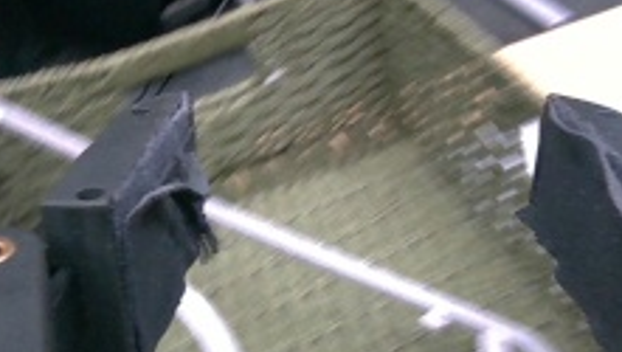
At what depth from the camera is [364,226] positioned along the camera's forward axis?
1.199 feet

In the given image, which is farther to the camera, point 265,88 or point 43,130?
point 265,88

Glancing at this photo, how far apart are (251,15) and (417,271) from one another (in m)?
0.173

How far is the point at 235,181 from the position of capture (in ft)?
1.325

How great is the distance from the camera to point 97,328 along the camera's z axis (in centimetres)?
7.8

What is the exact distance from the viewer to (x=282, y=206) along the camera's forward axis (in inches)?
15.15

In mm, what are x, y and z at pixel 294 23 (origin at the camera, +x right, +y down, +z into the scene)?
(-10, -90, 362)

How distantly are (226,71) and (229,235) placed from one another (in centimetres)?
10.3

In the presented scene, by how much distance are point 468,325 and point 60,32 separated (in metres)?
1.528

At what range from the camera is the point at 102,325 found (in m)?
0.078

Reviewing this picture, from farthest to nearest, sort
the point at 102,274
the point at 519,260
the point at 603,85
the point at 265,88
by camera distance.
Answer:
1. the point at 603,85
2. the point at 265,88
3. the point at 519,260
4. the point at 102,274

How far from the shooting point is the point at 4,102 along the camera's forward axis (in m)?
0.329

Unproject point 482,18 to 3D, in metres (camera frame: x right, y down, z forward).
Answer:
(0.502, -0.462, 1.764)

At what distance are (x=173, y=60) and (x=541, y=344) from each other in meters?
0.247

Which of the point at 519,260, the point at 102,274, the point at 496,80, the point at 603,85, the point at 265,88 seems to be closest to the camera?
the point at 102,274

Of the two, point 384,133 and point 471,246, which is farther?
point 384,133

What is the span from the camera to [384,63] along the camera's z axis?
1.299 feet

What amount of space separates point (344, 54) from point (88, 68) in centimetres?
15.2

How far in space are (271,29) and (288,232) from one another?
121 millimetres

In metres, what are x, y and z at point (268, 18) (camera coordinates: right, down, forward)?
(-0.024, -0.092, 0.355)

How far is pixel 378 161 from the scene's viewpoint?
401 mm

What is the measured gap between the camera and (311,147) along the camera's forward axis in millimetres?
415

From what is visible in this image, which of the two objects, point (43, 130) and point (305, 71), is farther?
point (305, 71)
